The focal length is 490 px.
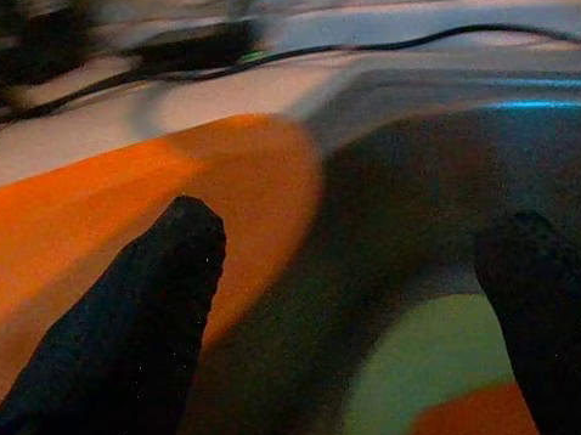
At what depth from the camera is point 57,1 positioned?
58.2cm

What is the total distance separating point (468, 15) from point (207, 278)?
34.9 cm

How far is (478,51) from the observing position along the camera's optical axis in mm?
355

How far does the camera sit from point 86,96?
1.585 feet

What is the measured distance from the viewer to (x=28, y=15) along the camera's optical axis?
0.56 metres

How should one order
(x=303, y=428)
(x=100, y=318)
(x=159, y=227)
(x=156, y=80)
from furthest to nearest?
(x=156, y=80) → (x=303, y=428) → (x=159, y=227) → (x=100, y=318)

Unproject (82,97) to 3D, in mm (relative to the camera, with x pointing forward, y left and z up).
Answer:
(482, 206, 118)

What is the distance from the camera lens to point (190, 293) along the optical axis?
0.09 m

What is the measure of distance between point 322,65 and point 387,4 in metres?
0.07

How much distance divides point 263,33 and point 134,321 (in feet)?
1.41

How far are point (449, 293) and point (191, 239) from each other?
12.40 inches

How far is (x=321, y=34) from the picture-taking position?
0.42 metres

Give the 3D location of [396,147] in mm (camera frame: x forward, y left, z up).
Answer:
(318, -70, 47)

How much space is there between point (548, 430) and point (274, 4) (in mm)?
431

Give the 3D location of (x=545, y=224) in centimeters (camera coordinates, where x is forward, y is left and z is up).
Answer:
(8.4, -4.6, -0.1)

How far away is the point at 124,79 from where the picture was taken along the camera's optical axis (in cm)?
48.1

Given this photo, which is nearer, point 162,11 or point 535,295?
point 535,295

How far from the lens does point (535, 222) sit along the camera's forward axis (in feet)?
0.28

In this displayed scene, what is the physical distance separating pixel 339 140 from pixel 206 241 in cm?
22.5

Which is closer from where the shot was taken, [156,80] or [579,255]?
[579,255]

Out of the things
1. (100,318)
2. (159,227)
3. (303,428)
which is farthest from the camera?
(303,428)

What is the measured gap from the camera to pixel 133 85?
0.48 metres

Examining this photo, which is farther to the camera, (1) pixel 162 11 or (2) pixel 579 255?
(1) pixel 162 11
